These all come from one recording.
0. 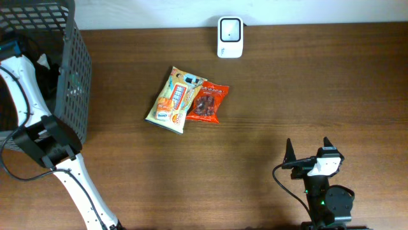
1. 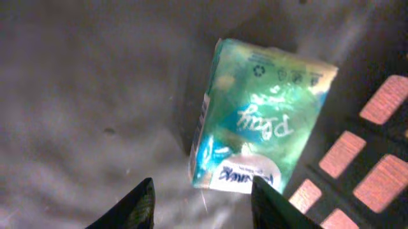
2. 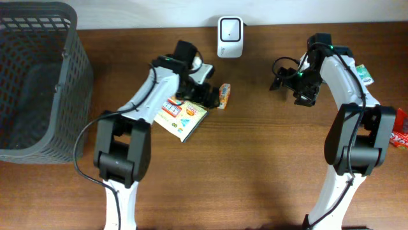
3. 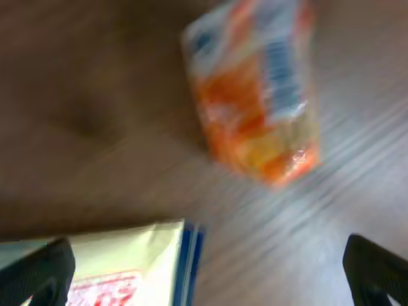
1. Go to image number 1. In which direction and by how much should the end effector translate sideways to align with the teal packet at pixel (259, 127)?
2.5 cm right.
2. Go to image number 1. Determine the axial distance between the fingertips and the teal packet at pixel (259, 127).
About 0.9 cm.
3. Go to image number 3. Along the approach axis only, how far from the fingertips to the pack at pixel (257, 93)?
About 3.4 cm.
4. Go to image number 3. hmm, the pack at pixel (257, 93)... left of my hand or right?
Right.
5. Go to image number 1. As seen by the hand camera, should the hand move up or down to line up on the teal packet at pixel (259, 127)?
Up.
